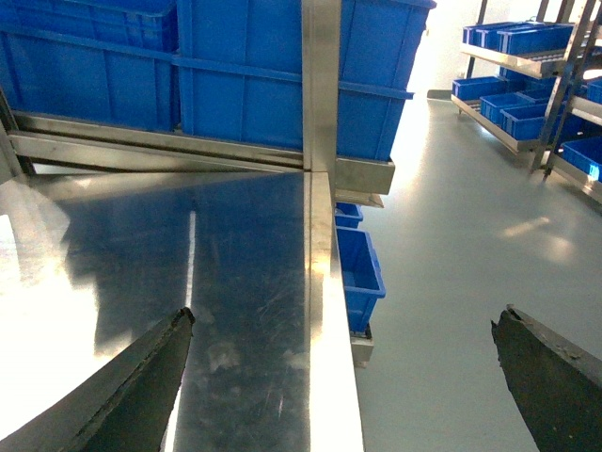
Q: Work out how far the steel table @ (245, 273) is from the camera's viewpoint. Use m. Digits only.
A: 0.465
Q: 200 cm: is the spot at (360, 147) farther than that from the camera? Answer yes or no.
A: no
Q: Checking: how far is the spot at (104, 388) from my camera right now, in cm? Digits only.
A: 7.2
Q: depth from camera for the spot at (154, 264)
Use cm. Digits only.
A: 48.3
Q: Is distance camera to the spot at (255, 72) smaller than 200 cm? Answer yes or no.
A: yes
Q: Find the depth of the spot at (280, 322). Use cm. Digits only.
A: 39.2
